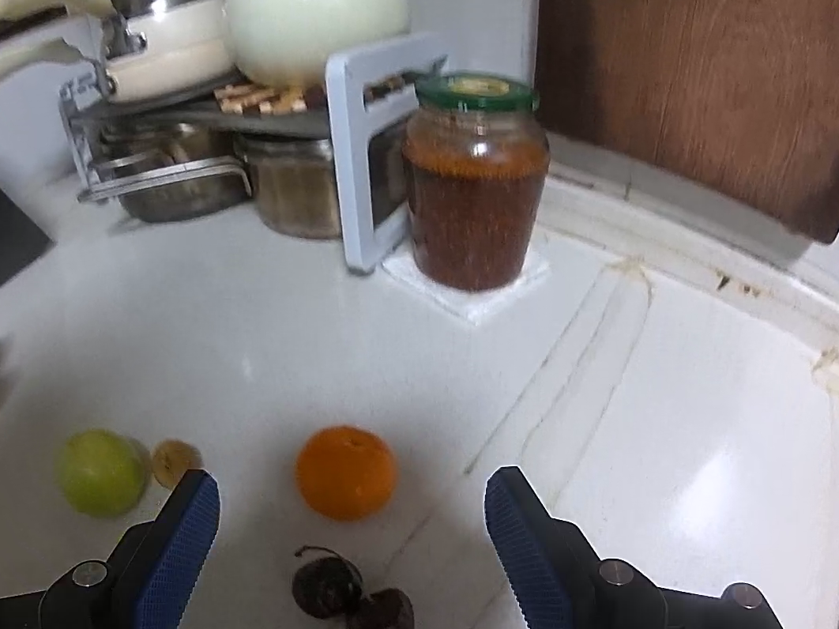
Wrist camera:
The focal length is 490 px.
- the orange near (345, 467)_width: 4.6 cm
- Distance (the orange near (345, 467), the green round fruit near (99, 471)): 12.4 cm
